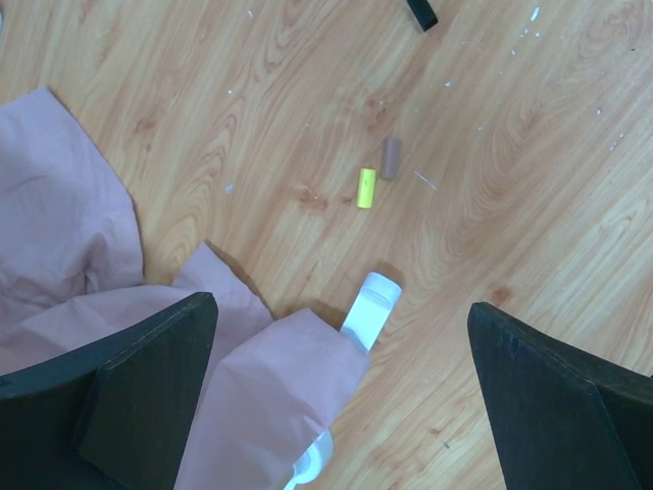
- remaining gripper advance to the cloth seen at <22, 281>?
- 16.0 cm
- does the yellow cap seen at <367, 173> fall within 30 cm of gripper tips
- yes
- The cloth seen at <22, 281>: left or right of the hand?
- left
